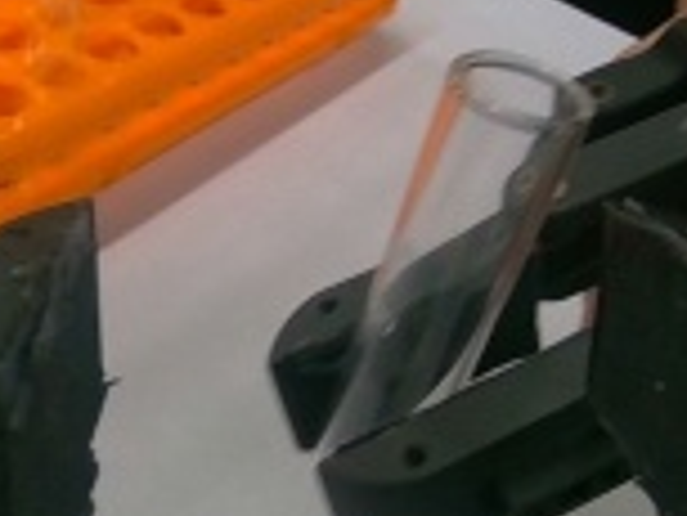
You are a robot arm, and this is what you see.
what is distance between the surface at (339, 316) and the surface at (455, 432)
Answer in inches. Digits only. 1.0
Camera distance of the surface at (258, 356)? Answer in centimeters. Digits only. 28.2
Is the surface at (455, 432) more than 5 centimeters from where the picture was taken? yes
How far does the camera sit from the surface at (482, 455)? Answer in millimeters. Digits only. 116
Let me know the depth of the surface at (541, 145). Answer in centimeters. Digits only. 10.4
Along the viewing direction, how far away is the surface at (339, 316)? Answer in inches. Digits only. 5.3
